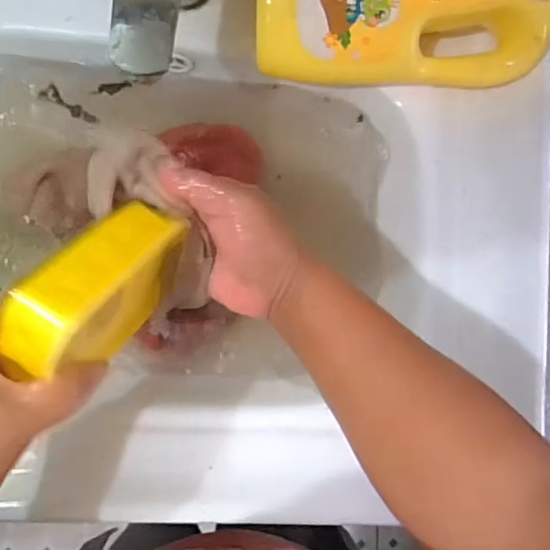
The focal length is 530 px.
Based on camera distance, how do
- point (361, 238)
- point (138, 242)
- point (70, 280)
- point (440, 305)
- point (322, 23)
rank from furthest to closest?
point (361, 238), point (440, 305), point (322, 23), point (138, 242), point (70, 280)

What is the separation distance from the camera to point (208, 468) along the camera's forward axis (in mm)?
391

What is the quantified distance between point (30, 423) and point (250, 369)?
0.220 m

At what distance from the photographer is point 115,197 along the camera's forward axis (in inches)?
12.55

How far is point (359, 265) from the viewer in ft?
1.513

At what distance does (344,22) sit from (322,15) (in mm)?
16

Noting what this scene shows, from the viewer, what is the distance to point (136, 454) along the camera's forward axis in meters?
0.385

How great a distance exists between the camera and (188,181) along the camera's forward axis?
0.317 metres

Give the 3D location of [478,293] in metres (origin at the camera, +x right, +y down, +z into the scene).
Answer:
(0.162, 0.014, 0.418)

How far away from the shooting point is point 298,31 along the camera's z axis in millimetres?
366

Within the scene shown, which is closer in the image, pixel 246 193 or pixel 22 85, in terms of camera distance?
pixel 246 193

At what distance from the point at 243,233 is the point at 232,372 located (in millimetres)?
172

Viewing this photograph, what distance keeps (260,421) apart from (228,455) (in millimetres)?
33

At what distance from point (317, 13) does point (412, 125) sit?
0.436 feet

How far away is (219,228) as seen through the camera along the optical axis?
1.054 ft

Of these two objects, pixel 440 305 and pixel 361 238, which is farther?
pixel 361 238

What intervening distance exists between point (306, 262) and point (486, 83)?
21.0 cm

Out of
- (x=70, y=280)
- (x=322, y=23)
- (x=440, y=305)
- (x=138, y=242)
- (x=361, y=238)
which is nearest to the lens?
(x=70, y=280)

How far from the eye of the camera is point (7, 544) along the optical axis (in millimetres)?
1112

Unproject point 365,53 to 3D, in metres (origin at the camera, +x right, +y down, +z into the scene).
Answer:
(0.065, -0.158, 0.372)

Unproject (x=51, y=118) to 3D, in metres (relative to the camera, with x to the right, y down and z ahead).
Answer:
(-0.185, -0.130, 0.438)

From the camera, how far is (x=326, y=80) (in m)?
0.383

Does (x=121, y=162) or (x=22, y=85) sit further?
(x=22, y=85)
